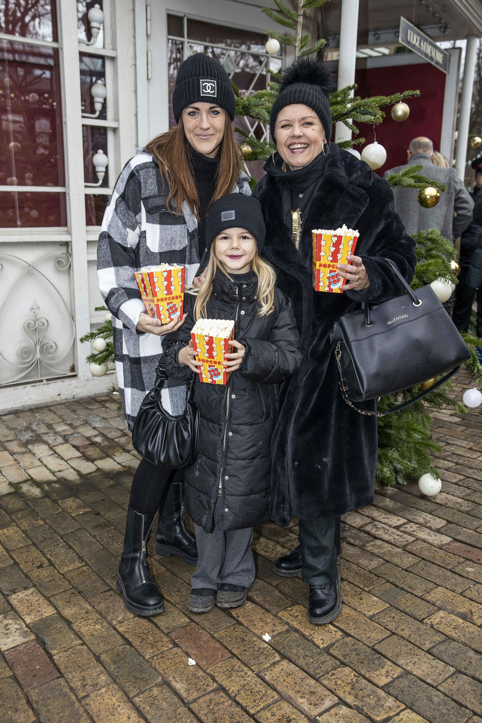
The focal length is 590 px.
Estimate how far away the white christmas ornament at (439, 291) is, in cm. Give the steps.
Opposite edges: (433, 280), (447, 300)
True size: about 14.5 cm
Size in the image = sqrt((447 - 433)^2 + (300 - 280)^2) = 24 px
Distance = focal length * true size / size in the image = 590 * 14.5 / 24 = 356.5 cm
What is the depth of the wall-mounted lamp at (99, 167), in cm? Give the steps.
Opposite edges: (101, 149), (89, 187)
True size: about 35.8 cm
Size in the image = sqrt((101 - 89)^2 + (187 - 149)^2) = 40 px
Distance = focal length * true size / size in the image = 590 * 35.8 / 40 = 528.0 cm
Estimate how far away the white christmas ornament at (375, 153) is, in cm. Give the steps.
Opposite edges: (364, 148), (383, 165)
True size: about 15.9 cm
Size in the image = sqrt((383 - 364)^2 + (165 - 148)^2) = 25 px
Distance = focal length * true size / size in the image = 590 * 15.9 / 25 = 375.2 cm
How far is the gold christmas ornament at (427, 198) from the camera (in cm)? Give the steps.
Opposite edges: (417, 196), (440, 196)
True size: about 14.6 cm
Size in the image = 440 - 417 = 23 px
Distance = focal length * true size / size in the image = 590 * 14.6 / 23 = 374.5 cm
